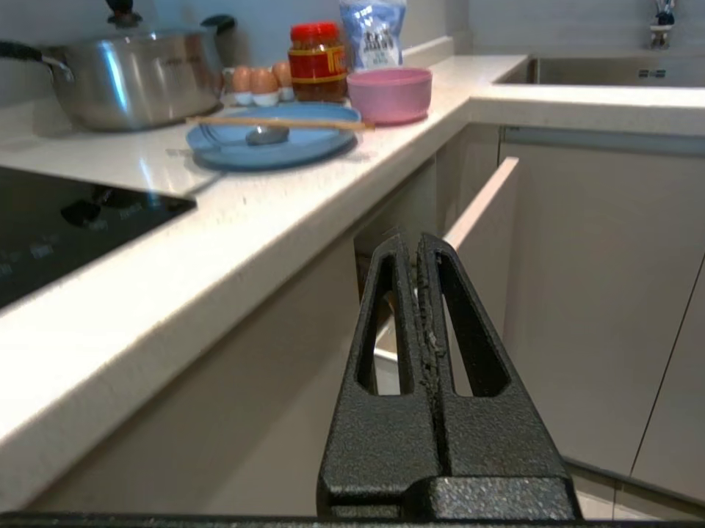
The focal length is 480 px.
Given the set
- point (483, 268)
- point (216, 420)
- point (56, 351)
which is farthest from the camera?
point (483, 268)

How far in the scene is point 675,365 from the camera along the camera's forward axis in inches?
31.79

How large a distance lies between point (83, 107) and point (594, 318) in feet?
2.915

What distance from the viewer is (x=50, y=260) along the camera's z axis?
348mm

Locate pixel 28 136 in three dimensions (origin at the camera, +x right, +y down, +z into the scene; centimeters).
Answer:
(-48.7, -19.2, 71.4)

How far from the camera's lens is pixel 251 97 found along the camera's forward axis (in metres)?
0.788

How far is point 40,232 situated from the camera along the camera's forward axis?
39.0 centimetres

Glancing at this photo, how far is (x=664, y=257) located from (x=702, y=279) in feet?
0.217

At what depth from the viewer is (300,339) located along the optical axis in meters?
0.481

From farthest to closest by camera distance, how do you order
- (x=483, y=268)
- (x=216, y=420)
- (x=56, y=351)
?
(x=483, y=268) → (x=216, y=420) → (x=56, y=351)

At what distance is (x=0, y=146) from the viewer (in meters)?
0.668

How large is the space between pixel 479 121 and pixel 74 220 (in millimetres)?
585

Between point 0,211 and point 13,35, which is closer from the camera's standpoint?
point 0,211

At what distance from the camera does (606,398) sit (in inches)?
35.71

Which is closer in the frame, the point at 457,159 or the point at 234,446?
the point at 234,446

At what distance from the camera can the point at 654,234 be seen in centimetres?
71.8

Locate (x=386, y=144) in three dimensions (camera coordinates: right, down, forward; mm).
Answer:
(40, -141, 558)

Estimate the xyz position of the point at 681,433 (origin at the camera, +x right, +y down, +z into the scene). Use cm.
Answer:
(62.8, 32.5, 86.8)

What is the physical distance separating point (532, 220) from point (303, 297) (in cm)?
49.8

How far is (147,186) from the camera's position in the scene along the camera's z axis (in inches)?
18.88

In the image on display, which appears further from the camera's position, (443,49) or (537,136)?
(443,49)

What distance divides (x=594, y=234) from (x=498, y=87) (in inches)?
11.38

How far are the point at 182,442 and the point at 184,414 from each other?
0.90 inches
